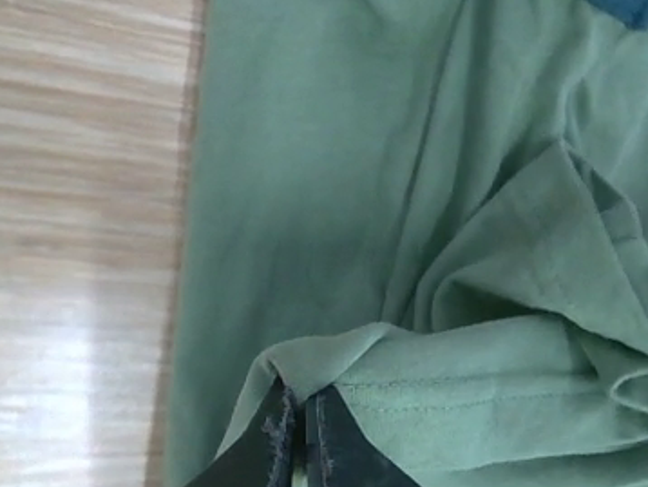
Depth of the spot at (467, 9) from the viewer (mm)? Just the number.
211
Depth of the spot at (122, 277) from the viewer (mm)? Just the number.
202
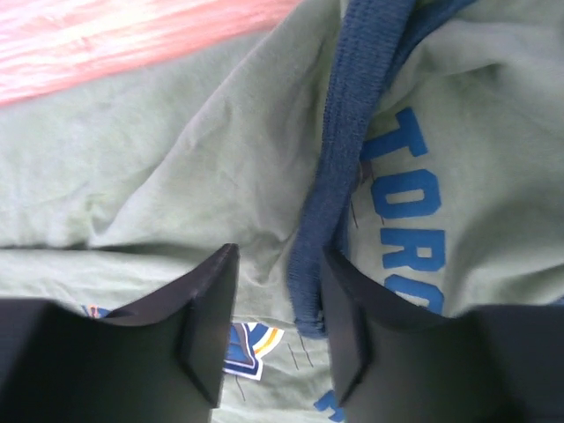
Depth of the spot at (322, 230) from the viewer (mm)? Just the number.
141
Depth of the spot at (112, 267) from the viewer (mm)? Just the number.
212
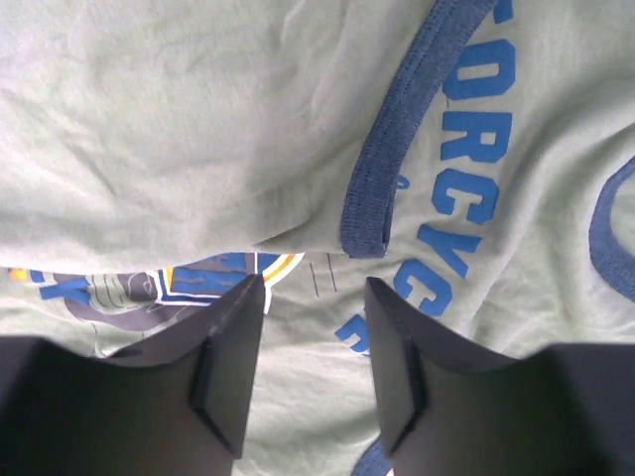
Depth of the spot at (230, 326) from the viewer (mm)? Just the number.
97
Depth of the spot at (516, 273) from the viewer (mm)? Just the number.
179
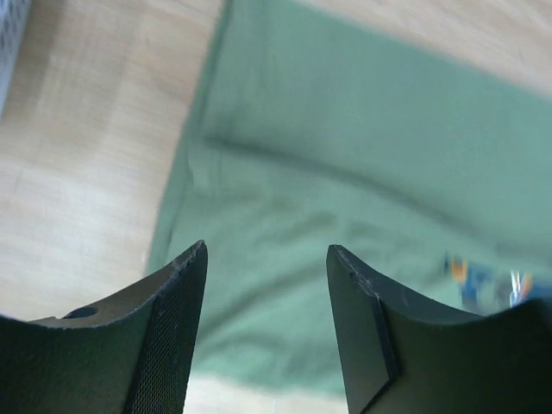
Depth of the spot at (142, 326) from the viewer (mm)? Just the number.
74
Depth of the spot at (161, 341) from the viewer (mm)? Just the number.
87
